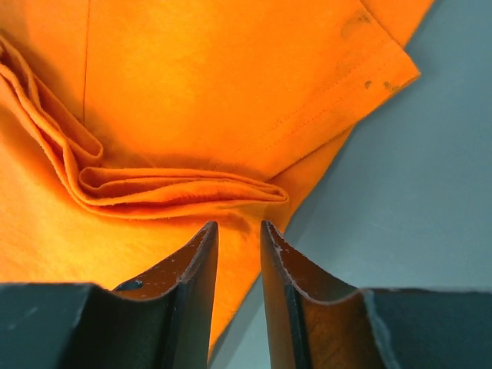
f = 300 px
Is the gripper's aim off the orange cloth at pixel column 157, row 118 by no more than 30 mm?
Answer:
no
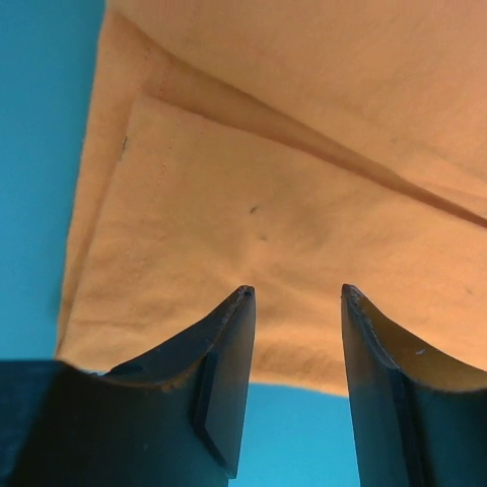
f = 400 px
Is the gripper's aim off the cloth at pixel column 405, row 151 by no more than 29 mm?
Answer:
no
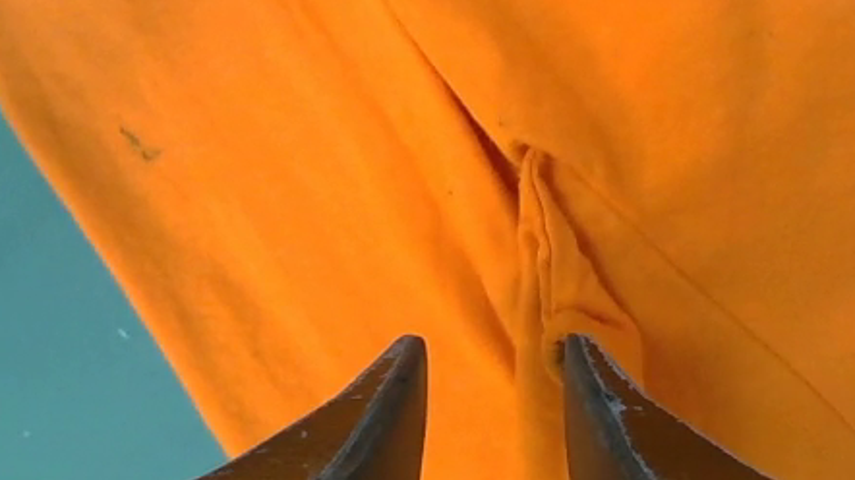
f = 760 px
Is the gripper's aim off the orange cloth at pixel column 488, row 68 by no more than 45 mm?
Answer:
yes
